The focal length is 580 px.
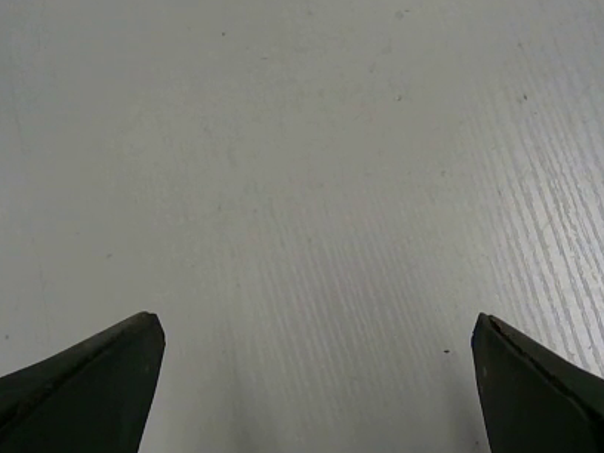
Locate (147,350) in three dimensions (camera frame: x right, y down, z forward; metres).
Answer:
(-0.037, 0.030, 0.141)

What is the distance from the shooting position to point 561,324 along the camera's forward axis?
0.710 feet

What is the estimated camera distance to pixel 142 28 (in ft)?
1.047

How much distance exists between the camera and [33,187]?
319 millimetres

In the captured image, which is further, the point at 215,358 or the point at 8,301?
the point at 8,301

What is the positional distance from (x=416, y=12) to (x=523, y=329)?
0.150 metres

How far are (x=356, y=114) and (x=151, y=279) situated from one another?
4.87 inches

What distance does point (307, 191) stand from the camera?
265 mm

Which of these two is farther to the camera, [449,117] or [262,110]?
[262,110]

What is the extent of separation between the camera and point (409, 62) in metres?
0.264

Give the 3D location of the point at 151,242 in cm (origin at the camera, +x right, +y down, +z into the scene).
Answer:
(-7.3, 0.8, 28.7)

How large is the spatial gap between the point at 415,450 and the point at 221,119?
17.7cm

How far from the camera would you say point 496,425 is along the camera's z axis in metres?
0.126

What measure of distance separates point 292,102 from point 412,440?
6.33 inches

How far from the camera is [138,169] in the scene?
0.982 feet

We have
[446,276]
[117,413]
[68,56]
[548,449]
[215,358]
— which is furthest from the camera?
[68,56]

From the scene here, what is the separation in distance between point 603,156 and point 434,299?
3.49 inches

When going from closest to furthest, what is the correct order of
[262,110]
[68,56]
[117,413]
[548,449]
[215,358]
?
[548,449] < [117,413] < [215,358] < [262,110] < [68,56]

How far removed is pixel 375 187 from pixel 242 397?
0.109 m

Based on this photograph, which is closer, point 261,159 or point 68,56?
point 261,159

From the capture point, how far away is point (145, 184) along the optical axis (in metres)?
0.296

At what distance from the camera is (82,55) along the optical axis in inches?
12.96

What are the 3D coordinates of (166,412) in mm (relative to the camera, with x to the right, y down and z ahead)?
(-62, 85, 263)
